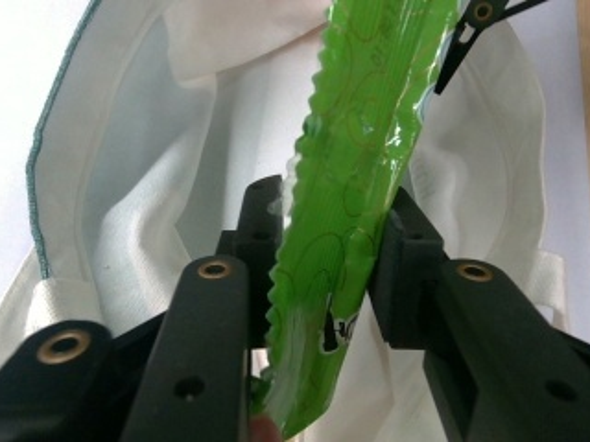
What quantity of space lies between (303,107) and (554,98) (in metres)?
0.178

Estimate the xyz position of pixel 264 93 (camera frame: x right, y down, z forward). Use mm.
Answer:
(-21, -88, 275)

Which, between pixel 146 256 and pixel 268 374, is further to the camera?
pixel 146 256

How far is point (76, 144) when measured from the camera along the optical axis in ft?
0.489

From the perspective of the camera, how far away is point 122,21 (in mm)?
163

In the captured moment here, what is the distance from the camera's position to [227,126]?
267 millimetres

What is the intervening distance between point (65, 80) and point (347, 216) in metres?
0.116

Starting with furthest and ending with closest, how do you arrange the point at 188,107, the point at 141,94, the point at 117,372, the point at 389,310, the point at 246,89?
the point at 246,89, the point at 188,107, the point at 141,94, the point at 389,310, the point at 117,372

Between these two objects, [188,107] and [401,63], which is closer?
[401,63]

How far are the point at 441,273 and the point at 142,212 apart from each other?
0.420 feet

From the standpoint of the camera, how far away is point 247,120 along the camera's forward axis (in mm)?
269

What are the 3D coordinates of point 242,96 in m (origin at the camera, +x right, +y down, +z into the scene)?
(-0.036, -0.085, 0.273)

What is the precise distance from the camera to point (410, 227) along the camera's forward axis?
8.6 centimetres

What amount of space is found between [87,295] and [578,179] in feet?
0.956

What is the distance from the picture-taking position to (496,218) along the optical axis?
197 mm

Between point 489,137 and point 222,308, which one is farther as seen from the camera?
point 489,137

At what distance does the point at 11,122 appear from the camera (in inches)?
10.90

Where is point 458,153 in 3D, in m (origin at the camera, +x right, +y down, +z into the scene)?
(0.090, -0.037, 0.220)

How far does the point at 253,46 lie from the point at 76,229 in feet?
0.577

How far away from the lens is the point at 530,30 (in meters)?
0.300

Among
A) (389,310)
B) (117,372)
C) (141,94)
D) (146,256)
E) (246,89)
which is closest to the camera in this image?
(117,372)

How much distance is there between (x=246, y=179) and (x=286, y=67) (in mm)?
89

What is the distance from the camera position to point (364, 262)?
0.092m
